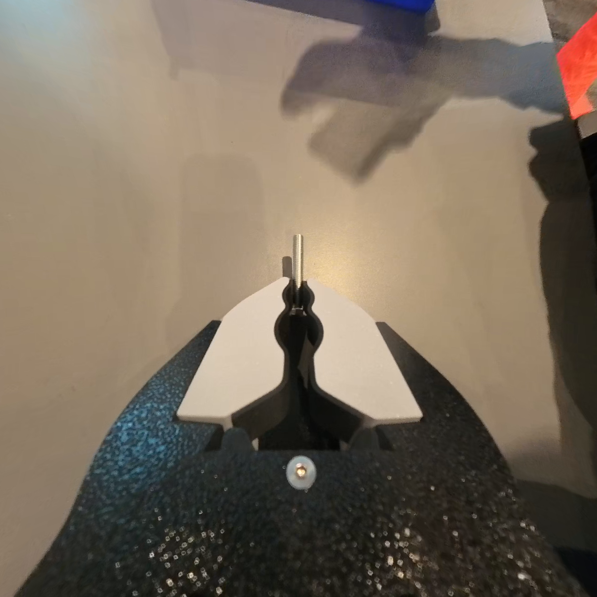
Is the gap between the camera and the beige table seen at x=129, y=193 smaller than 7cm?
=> No.
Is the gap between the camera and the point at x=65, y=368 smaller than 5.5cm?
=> No.
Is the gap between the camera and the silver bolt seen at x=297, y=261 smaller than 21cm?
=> Yes.
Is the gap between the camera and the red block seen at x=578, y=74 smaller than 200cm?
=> Yes.
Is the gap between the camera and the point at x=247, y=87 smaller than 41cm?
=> Yes.
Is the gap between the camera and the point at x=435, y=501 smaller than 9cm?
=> Yes.
